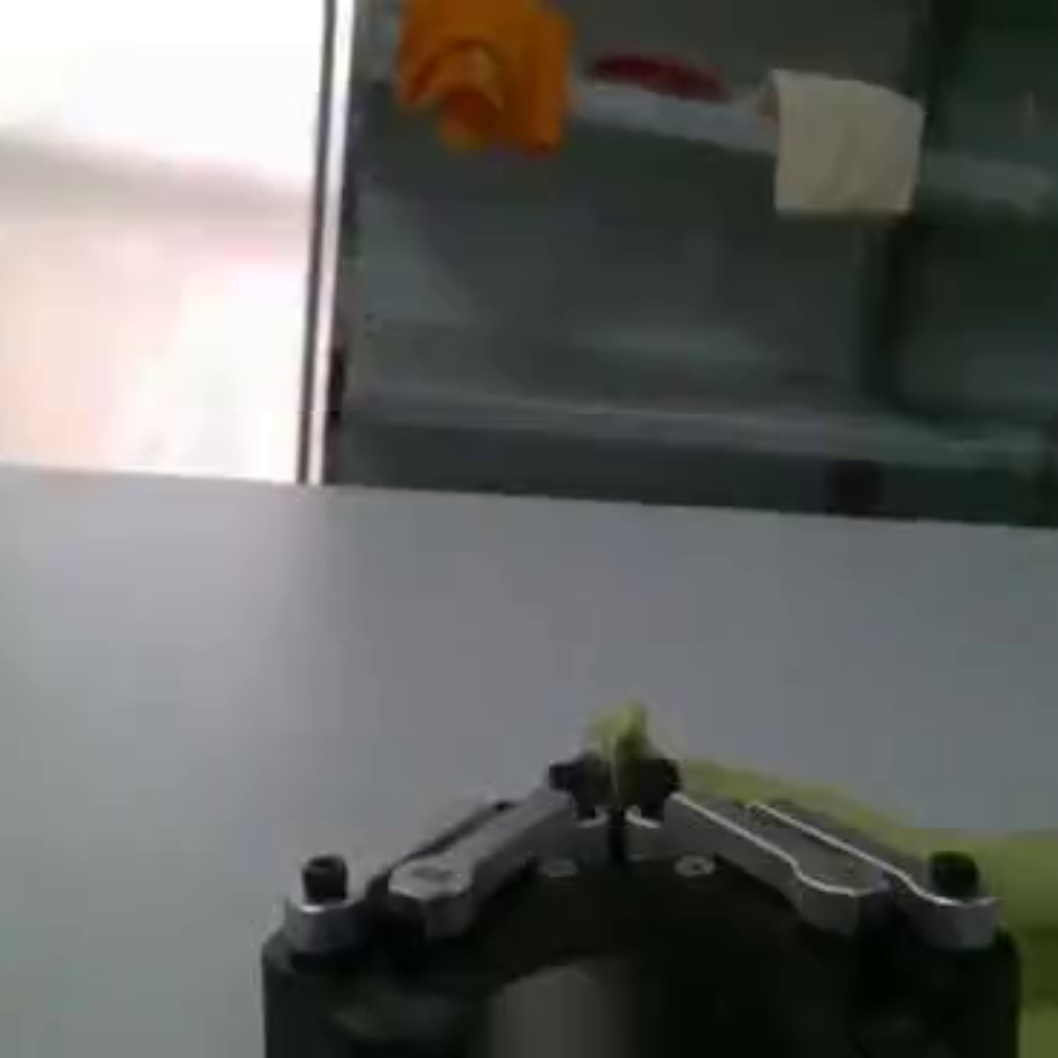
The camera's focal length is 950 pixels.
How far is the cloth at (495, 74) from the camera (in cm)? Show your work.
Actual size ≈ 18.3 cm
Edges: (398, 71), (568, 77)
Size in the image = √((568 − 398)² + (77 − 71)²) = 170 px
Depth = focal length × actual size ÷ size in the image = 950 × 18.3 ÷ 170 = 102.3 cm
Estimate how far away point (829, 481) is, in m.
1.691
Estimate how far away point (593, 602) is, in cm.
46.9
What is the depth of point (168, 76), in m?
1.438
